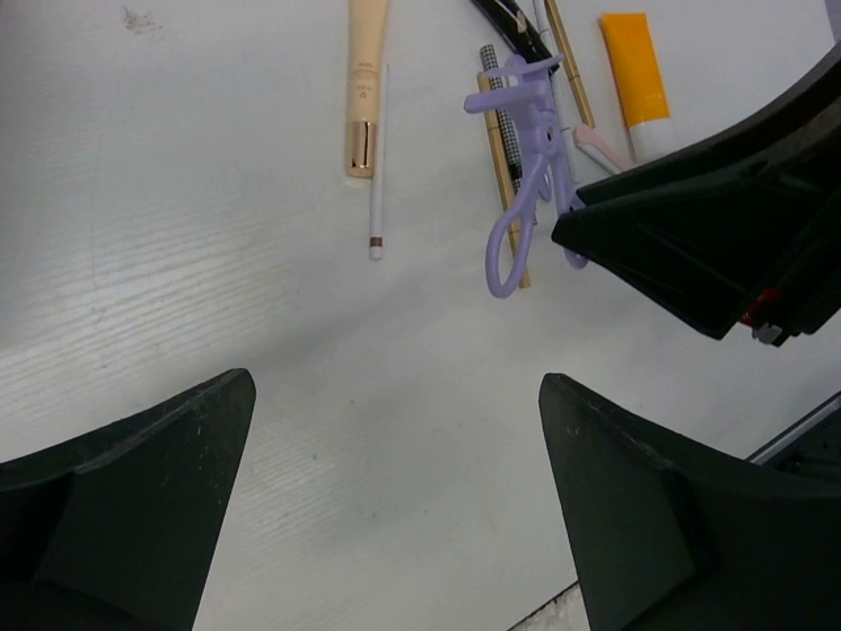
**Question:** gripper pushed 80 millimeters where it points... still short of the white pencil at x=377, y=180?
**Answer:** Yes.

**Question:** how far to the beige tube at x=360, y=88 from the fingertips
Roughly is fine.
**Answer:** The gap between the jaw tips and the beige tube at x=360, y=88 is about 226 millimeters.

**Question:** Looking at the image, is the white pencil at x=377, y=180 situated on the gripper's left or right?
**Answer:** In this image, the white pencil at x=377, y=180 sits on the gripper's left.

